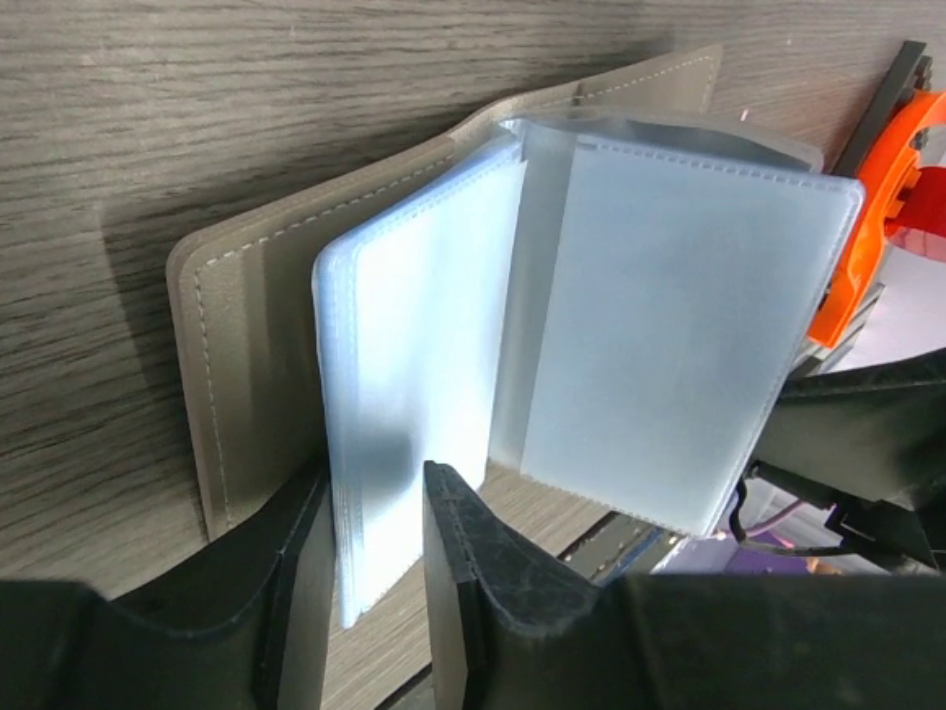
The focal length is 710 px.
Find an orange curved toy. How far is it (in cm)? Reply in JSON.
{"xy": [889, 165], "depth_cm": 32.2}
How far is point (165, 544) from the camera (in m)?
0.13
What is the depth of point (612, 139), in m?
0.13
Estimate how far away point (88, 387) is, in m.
0.10
